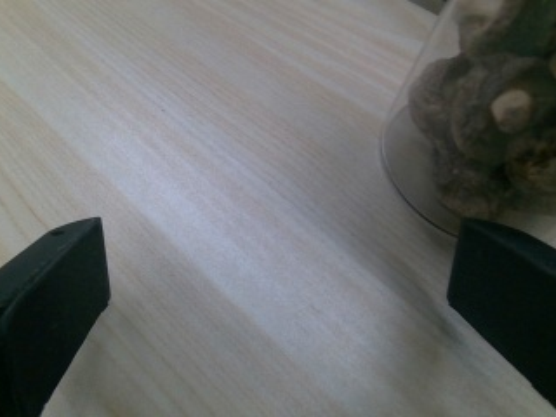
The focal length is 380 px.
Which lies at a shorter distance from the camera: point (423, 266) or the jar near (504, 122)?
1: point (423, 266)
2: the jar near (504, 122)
2: the jar near (504, 122)
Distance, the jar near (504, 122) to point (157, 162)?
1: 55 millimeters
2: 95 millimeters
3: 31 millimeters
2: 95 millimeters
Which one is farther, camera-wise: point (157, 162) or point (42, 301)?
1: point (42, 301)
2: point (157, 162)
2: point (157, 162)
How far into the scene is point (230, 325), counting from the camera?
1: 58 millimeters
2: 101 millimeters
2: 101 millimeters
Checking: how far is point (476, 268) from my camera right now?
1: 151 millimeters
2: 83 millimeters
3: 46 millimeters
2: 83 millimeters
